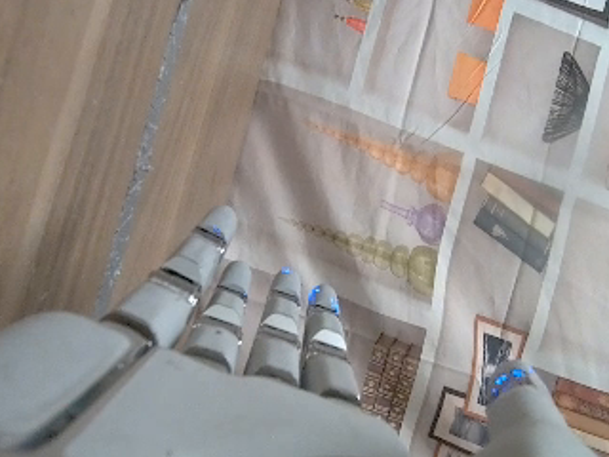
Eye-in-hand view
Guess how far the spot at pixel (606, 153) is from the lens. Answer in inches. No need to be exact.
Looks like 21 inches.

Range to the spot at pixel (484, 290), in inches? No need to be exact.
20 inches from the camera.

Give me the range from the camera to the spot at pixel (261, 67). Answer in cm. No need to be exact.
That's 53 centimeters.

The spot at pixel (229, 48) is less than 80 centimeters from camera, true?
yes

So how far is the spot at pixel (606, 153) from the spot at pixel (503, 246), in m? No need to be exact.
My estimate is 0.17 meters.

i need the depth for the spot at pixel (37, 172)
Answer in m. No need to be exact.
About 0.18 meters.

